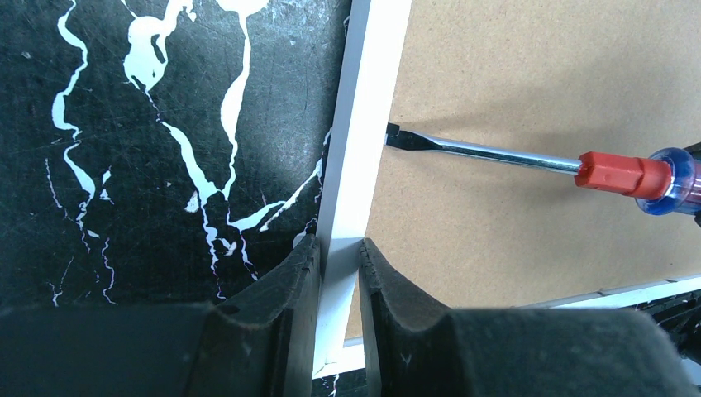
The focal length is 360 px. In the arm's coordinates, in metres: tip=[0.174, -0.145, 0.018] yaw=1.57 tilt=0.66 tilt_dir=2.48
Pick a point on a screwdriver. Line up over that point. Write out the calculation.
Screwdriver: at (658, 179)
Going straight down, the gripper lands at: (338, 244)
Error right in the image ≈ 0.111 m
Error up in the image ≈ 0.029 m
Image right, in the arm's axes = (cos(yaw), sin(yaw)) = (cos(1.57), sin(1.57)) = (0.001, 1.000)
Image up, in the arm's axes = (-sin(yaw), cos(yaw)) = (-1.000, 0.001)
Move = error right × image right + error up × image up = 0.111 × (0.001, 1.000) + 0.029 × (-1.000, 0.001) = (-0.029, 0.111) m
Target = tip + move = (0.174, -0.145) + (-0.029, 0.111) = (0.145, -0.034) m
Distance to move = √((-0.029)² + 0.111²) = 0.115 m
Already lined up (within 0.02 m)? 0.115 ≥ 0.02, so no
